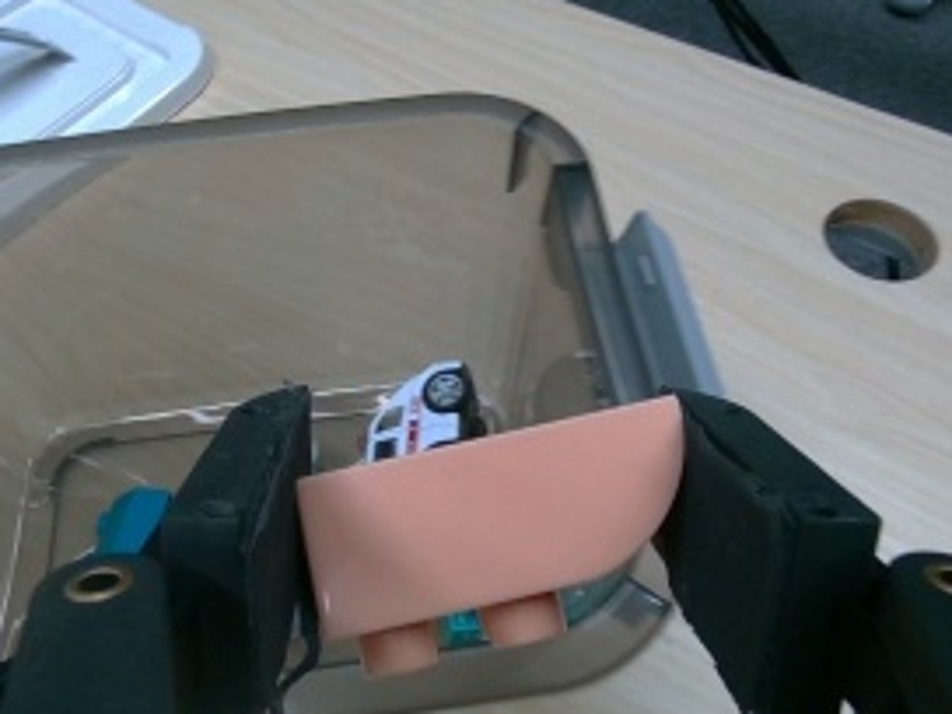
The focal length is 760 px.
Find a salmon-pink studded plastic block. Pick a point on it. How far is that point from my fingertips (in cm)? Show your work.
Where the fingertips would meet: at (478, 439), depth ≈ 11.2 cm
Salmon-pink studded plastic block: at (484, 519), depth ≈ 8.9 cm
Ahead = object depth − fingertip depth = 8.9 − 11.2 = -2.3 cm
Right of the fingertips ≈ -0.1 cm
Down from the fingertips ≈ 0.8 cm
Total distance = √(ahead² + right² + down²) = √((-2.3)² + (-0.1)² + 0.8²) = 2.4 cm
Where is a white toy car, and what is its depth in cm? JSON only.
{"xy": [428, 407], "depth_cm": 26.3}
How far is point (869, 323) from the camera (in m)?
0.325
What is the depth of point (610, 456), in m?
0.092
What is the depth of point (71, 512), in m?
0.303
